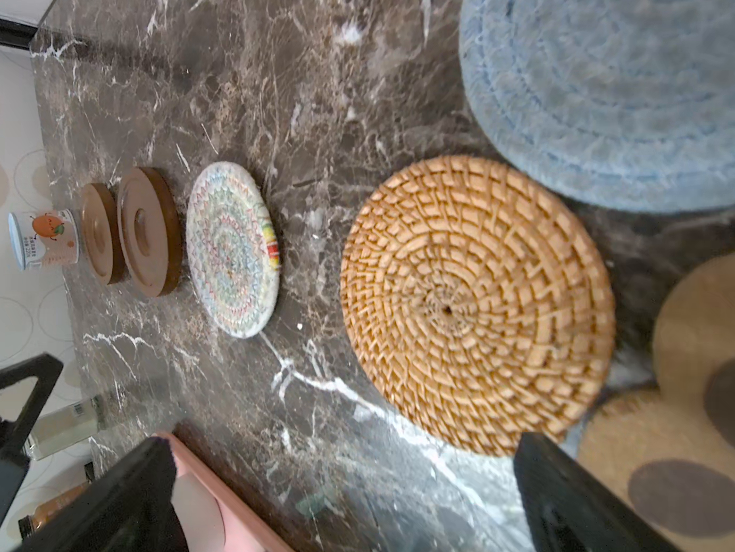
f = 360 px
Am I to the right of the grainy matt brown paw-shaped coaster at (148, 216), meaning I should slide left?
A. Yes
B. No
A.
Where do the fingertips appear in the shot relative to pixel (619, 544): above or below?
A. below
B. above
B.
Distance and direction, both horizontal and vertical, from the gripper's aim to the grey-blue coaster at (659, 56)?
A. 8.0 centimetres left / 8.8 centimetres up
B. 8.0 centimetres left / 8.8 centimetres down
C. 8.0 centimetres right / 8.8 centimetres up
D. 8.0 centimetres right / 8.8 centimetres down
C.
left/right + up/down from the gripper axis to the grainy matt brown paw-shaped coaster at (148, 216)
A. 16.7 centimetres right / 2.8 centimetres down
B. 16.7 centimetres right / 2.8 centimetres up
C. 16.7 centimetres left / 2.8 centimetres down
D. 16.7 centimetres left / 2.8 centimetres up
C.
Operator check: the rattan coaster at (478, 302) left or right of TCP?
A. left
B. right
B.
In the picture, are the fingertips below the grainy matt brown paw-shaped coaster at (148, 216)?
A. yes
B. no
A.
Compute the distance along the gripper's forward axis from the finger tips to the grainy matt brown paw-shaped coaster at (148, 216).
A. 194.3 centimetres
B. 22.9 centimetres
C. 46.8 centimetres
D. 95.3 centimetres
B.
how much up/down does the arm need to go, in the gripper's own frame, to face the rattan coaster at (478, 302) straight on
1.4 centimetres up
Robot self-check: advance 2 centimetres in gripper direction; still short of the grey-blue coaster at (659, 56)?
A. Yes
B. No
A.
